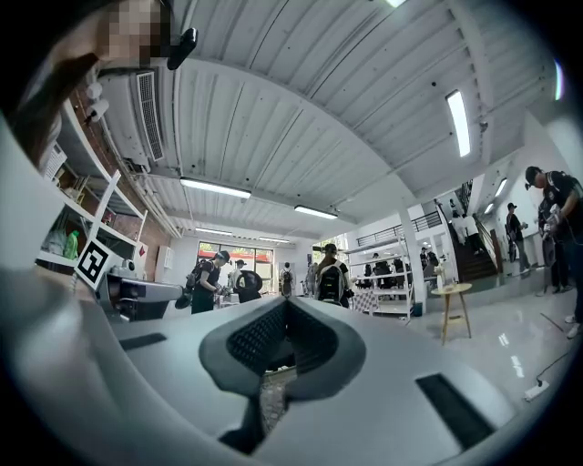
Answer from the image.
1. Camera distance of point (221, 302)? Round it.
Approx. 62 in
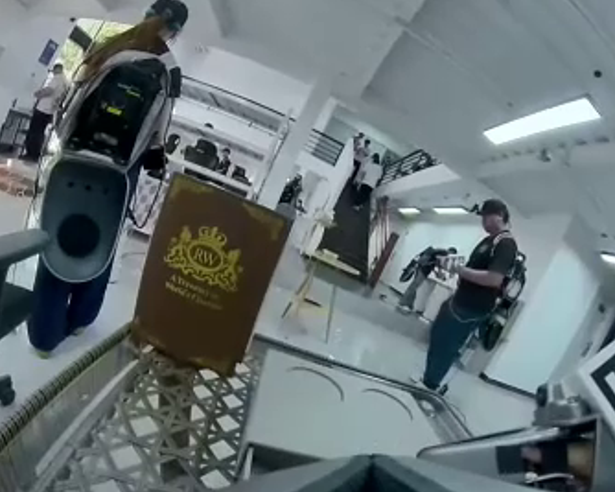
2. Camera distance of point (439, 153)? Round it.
Approx. 147 in
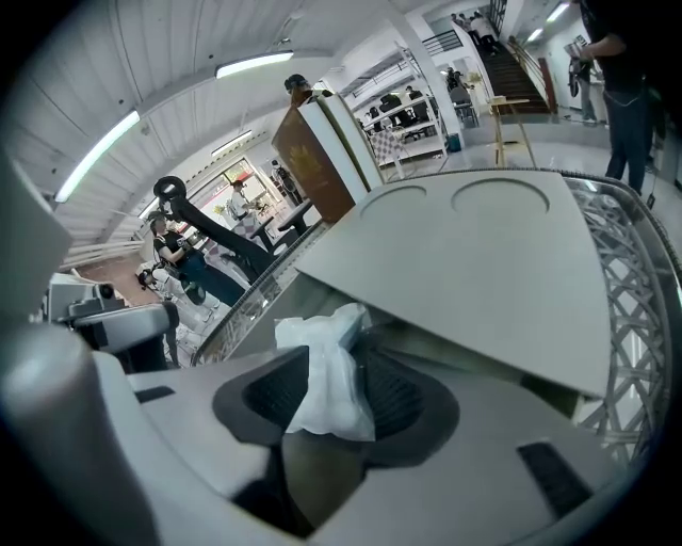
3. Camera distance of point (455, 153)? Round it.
Approx. 78 in
